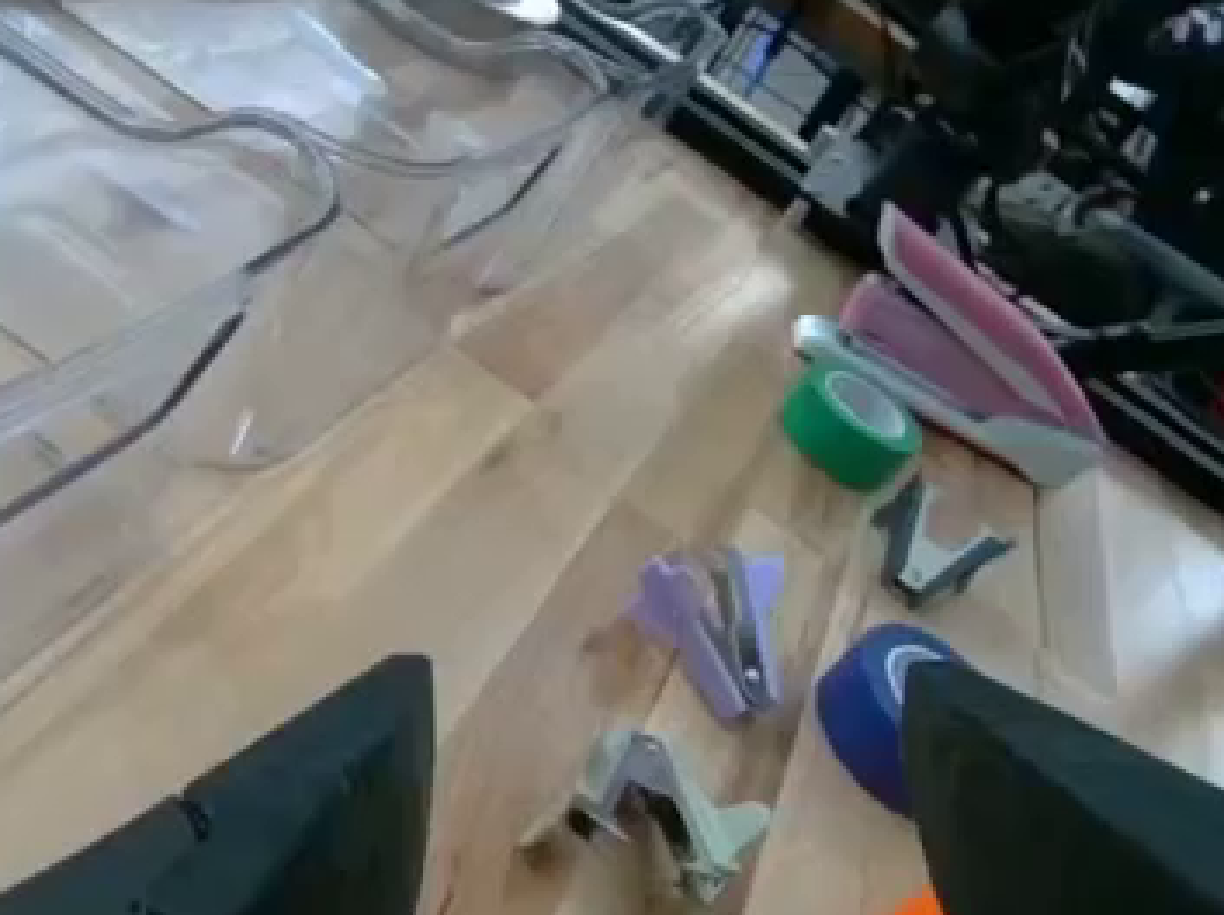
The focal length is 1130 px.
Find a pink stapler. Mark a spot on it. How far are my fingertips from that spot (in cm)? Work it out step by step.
Where the fingertips would meet: pixel (674, 730), depth ~ 11.0 cm
Pink stapler: pixel (951, 348), depth ~ 54.9 cm
Forward = object depth - fingertip depth = 54.9 - 11.0 = 43.9 cm
Right of the fingertips ~ 17.6 cm
Down from the fingertips ~ -11.0 cm
Distance = sqrt(forward**2 + right**2 + down**2) = sqrt(43.9**2 + 17.6**2 + (-11.0)**2) = 48.6 cm
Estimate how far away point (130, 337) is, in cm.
33.1
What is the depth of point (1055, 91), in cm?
63.2
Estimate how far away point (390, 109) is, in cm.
53.5
